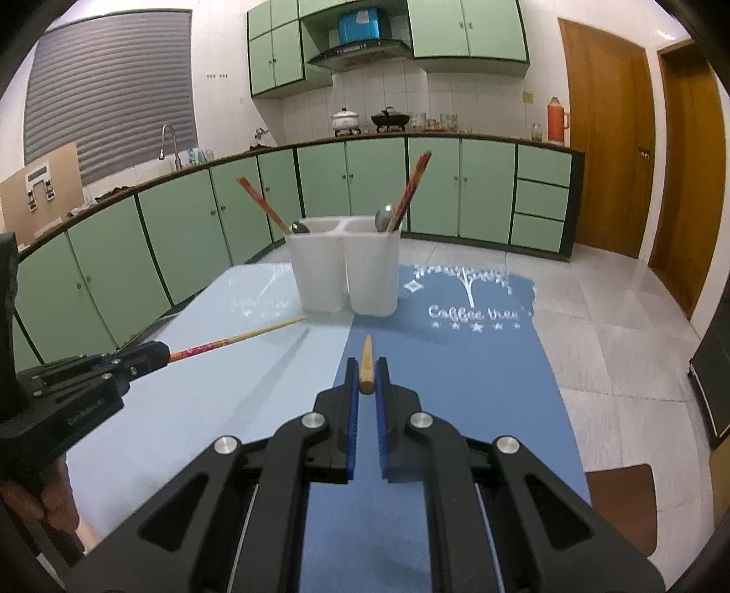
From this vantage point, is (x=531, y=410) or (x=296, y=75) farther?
(x=296, y=75)

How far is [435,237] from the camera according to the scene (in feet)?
6.378

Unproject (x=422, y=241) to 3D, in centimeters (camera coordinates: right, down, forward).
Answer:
(40.6, -40.9, 196.3)

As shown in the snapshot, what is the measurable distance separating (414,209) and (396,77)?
1.244 metres

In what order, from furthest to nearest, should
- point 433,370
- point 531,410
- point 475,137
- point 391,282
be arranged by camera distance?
point 475,137
point 391,282
point 433,370
point 531,410

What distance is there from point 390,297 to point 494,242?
65.66 inches

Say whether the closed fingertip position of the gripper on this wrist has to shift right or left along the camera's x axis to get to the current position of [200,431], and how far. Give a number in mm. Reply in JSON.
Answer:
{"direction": "left", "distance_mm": 175}

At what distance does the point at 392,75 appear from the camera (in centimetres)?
181.6

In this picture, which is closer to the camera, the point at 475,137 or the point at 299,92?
the point at 475,137

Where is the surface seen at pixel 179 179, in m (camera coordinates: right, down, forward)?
(-1.025, -0.652, 1.188)

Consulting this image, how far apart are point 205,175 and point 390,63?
177.2 cm

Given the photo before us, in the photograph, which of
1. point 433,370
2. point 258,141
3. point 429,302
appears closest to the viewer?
point 433,370

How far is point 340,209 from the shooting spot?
2.148 meters

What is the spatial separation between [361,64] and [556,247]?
7.072ft

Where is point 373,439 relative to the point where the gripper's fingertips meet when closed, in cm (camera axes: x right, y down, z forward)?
(0.5, 9.0, 10.0)

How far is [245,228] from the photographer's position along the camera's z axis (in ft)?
5.644

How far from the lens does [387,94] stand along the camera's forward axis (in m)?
1.929

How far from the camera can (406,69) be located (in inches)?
68.42

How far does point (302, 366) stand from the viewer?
0.314 m

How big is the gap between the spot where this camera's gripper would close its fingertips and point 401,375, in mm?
176

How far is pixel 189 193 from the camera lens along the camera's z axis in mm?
1264

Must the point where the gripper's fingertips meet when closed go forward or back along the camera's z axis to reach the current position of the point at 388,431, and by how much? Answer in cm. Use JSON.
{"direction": "back", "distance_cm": 5.5}

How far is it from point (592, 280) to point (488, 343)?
167.4 cm

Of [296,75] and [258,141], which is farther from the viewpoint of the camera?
[258,141]

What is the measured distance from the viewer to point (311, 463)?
6.3 centimetres

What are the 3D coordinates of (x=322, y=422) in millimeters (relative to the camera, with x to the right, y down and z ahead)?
(-12, 35, 73)

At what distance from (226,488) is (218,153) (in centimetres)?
252.1
